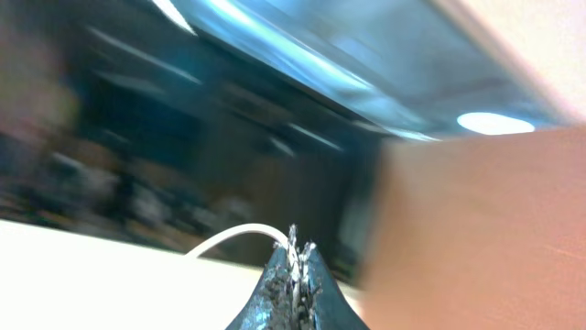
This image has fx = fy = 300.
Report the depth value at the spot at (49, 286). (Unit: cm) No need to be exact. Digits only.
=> 43
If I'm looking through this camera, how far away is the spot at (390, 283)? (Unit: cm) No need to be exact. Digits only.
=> 65
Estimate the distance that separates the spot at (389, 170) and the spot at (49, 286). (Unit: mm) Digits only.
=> 716
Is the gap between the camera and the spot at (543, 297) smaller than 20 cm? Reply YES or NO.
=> NO
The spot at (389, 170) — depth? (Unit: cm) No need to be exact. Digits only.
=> 77
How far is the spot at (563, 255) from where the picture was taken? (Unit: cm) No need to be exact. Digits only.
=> 41
